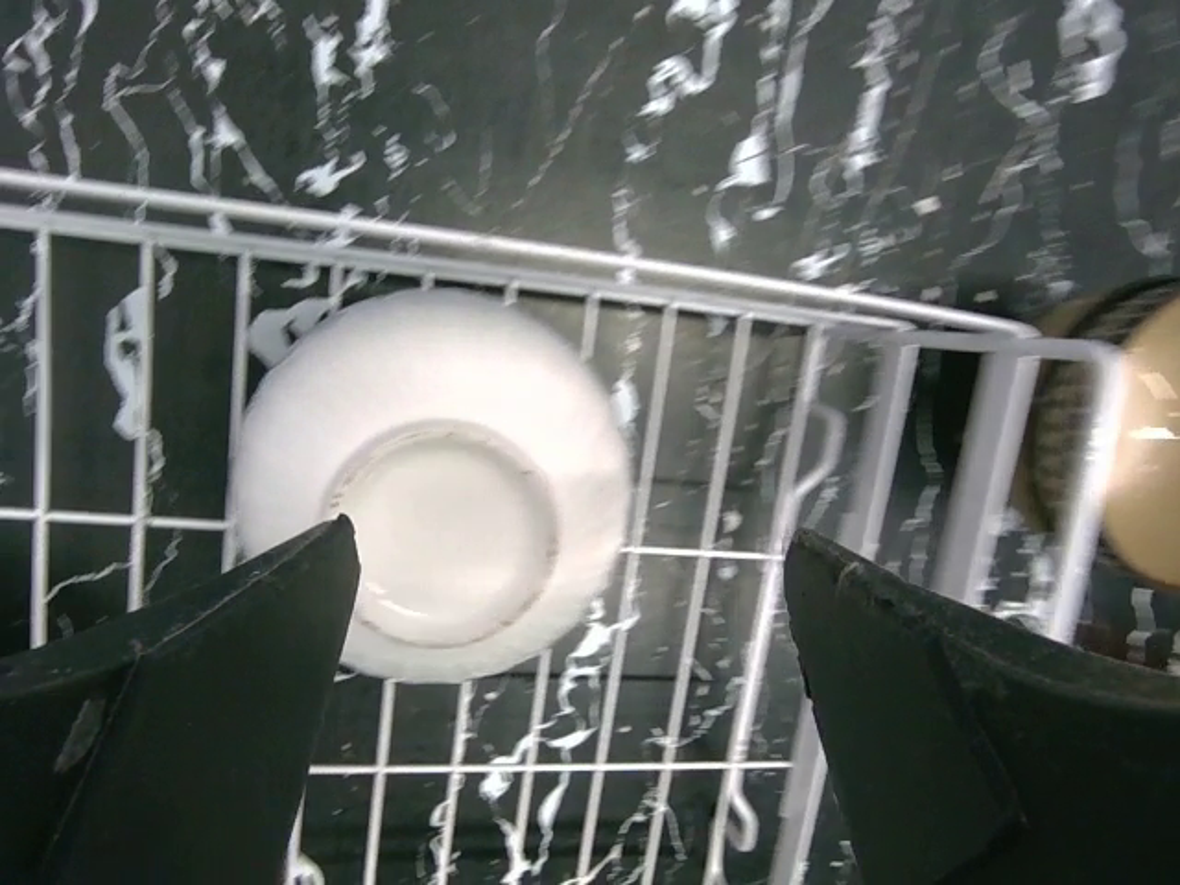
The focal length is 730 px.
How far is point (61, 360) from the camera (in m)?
0.245
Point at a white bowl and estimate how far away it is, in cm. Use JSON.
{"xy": [432, 415], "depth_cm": 17.4}
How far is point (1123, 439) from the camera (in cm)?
23.4
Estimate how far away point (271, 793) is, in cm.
10.8
